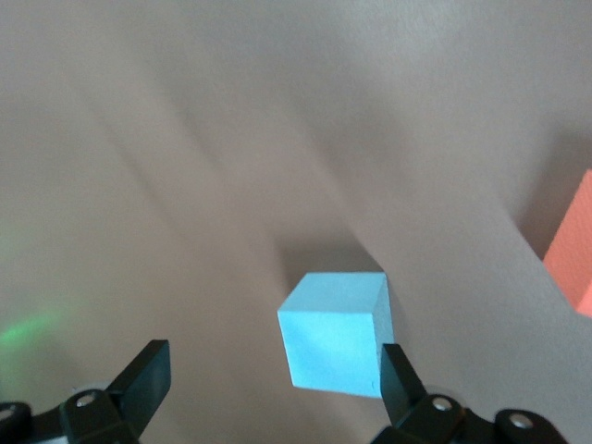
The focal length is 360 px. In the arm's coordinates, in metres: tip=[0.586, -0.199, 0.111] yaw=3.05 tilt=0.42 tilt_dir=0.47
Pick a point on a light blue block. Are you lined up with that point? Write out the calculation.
Light blue block: at (336, 324)
Going straight down, the gripper lands at: (339, 264)
Error right in the image ≈ 0.013 m
Error up in the image ≈ -0.013 m
Image right, in the arm's axes = (cos(yaw), sin(yaw)) = (cos(3.05), sin(3.05)) = (-0.996, 0.091)
Image up, in the arm's axes = (-sin(yaw), cos(yaw)) = (-0.091, -0.996)
Move = error right * image right + error up * image up = 0.013 * (-0.996, 0.091) + (-0.013) * (-0.091, -0.996) = (-0.012, 0.014) m
Goal = tip + move = (0.586, -0.199) + (-0.012, 0.014) = (0.574, -0.185) m
Distance to move = sqrt((-0.012)^2 + 0.014^2) = 0.018 m
Lined up (within 0.02 m)? 0.018 < 0.02, so yes
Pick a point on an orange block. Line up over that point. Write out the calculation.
Orange block: at (568, 258)
Going straight down, the gripper lands at: (339, 264)
Error right in the image ≈ 0.130 m
Error up in the image ≈ 0.035 m
Image right, in the arm's axes = (cos(yaw), sin(yaw)) = (cos(3.05), sin(3.05)) = (-0.996, 0.091)
Image up, in the arm's axes = (-sin(yaw), cos(yaw)) = (-0.091, -0.996)
Move = error right * image right + error up * image up = 0.130 * (-0.996, 0.091) + 0.035 * (-0.091, -0.996) = (-0.133, -0.023) m
Goal = tip + move = (0.586, -0.199) + (-0.133, -0.023) = (0.453, -0.222) m
Distance to move = sqrt((-0.133)^2 + (-0.023)^2) = 0.135 m
Lined up before the move (within 0.02 m)? 0.135 >= 0.02, so no
